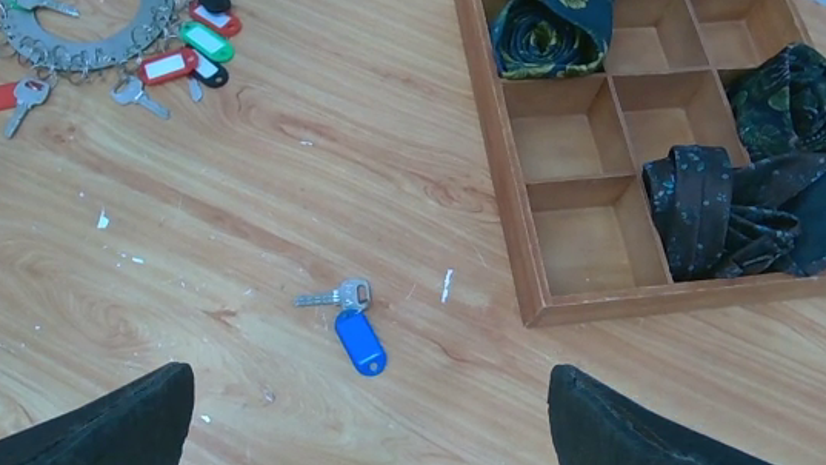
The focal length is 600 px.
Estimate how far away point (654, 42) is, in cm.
50.8
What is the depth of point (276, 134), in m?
0.464
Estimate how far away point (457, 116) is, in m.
0.479
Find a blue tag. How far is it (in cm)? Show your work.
Position in the image: (359, 339)
Edges: (345, 311), (376, 374)
Span in the image = √((376 − 345)² + (374 − 311)²) = 70 px
Physical span ≈ 4.8 cm
Distance = focal length × physical span ÷ span in the image = 600 × 4.8 ÷ 70 = 41.1 cm
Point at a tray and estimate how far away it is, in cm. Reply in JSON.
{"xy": [571, 142], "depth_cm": 47.0}
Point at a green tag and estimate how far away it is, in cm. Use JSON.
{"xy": [199, 36], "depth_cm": 48.5}
